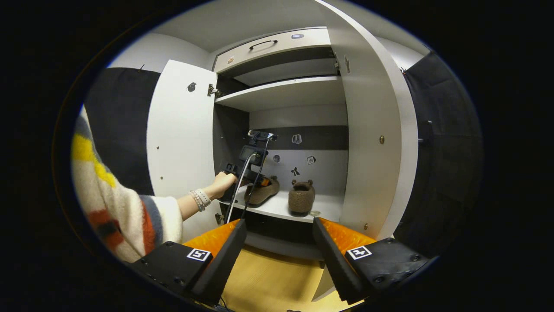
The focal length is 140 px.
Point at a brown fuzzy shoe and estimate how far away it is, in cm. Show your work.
Position in the image: (303, 192)
Endpoints: (288, 196), (314, 196)
Span in the image = 314 - 288 = 26 px
Real span ≈ 8.0 cm
Distance = focal length × real span / span in the image = 140 × 8.0 / 26 = 43.1 cm
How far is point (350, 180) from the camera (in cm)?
27.0
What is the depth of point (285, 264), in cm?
42.6
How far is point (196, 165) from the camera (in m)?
0.432
